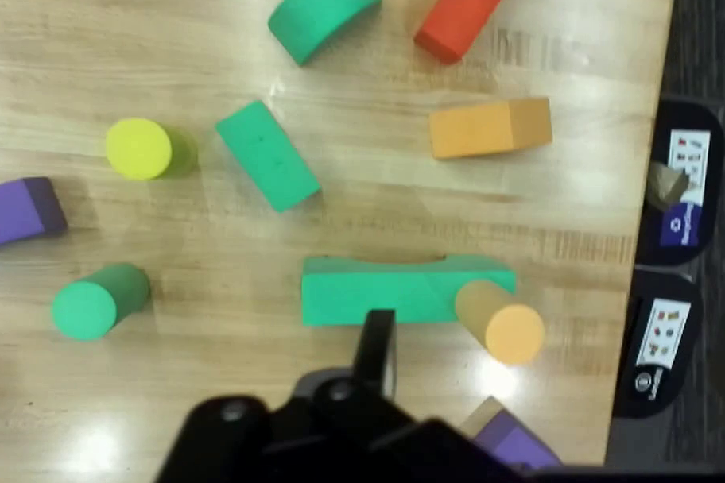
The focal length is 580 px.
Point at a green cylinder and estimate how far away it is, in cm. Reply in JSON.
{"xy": [84, 309], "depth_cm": 36.6}
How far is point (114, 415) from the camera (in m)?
0.452
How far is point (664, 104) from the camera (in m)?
1.003
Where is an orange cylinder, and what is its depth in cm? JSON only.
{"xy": [514, 334], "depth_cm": 34.7}
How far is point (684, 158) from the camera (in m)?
1.025
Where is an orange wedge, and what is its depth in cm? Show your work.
Location: (490, 128)
Opposite edges: (429, 134), (550, 121)
Size in pixels = √((550 − 429)² + (134 − 121)²) = 122 px
Real size ≈ 9.8 cm
Distance = focal length × real size ÷ size in pixels = 580 × 9.8 ÷ 122 = 46.6 cm
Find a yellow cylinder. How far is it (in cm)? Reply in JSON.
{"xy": [138, 148], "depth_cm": 35.7}
